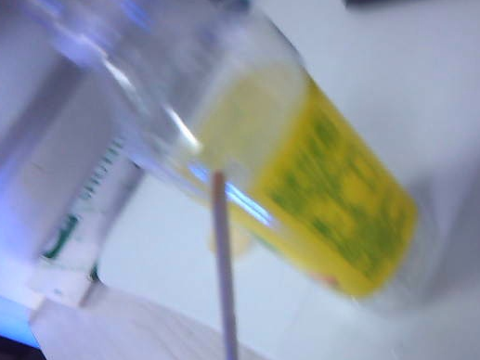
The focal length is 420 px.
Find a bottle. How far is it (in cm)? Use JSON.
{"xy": [213, 92], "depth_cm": 12.7}
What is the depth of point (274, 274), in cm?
26.7
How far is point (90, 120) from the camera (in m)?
0.644
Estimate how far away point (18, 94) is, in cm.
58.7
